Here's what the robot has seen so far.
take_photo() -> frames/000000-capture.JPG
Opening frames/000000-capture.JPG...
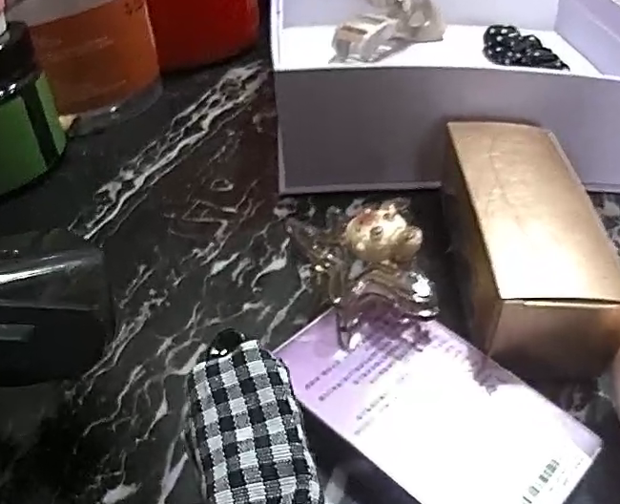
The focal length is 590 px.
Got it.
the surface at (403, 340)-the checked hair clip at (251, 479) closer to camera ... the checked hair clip at (251, 479)
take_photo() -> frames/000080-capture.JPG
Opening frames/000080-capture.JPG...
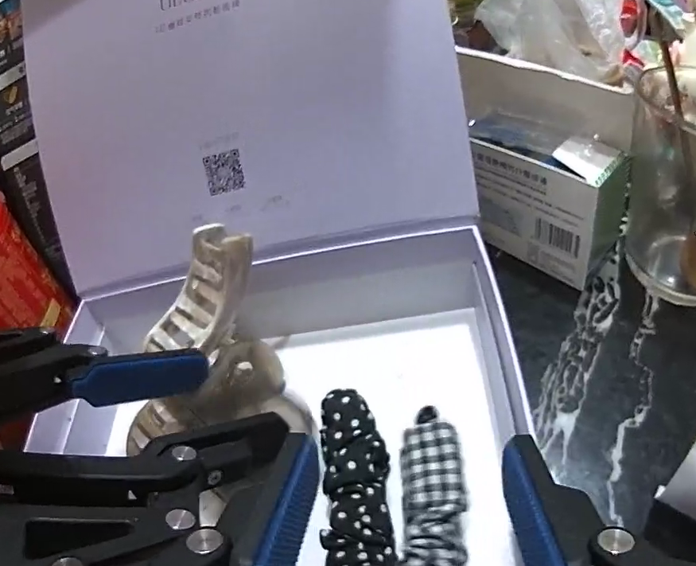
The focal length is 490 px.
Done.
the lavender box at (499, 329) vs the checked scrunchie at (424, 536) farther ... the lavender box
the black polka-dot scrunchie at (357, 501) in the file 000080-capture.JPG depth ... 17.1 centimetres
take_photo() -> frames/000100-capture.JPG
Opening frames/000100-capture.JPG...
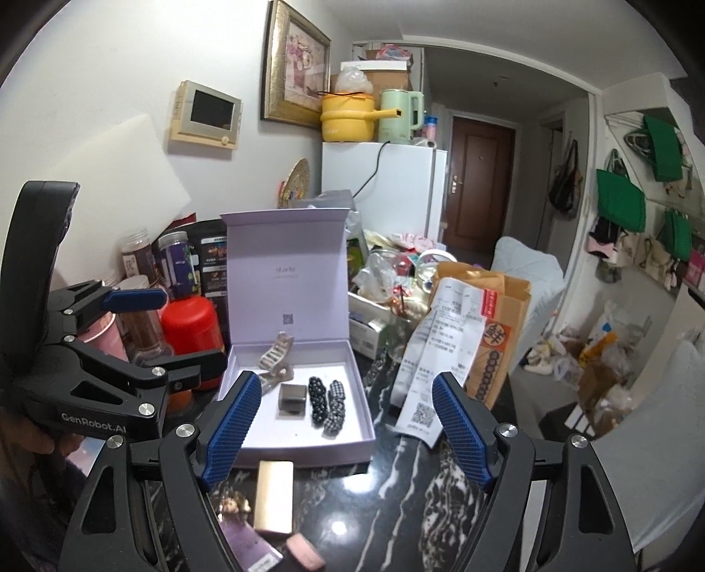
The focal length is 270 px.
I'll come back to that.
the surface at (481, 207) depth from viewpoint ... 337.8 centimetres
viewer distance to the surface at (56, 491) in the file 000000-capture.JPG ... 15.2 centimetres
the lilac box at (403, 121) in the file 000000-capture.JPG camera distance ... 23.6 centimetres
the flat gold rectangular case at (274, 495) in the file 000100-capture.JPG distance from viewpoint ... 25.5 centimetres
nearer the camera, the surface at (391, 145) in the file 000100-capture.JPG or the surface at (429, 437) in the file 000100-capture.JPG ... the surface at (429, 437) in the file 000100-capture.JPG
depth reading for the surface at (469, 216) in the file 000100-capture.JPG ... 349.8 centimetres
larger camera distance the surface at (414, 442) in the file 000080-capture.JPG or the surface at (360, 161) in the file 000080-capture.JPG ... the surface at (360, 161) in the file 000080-capture.JPG
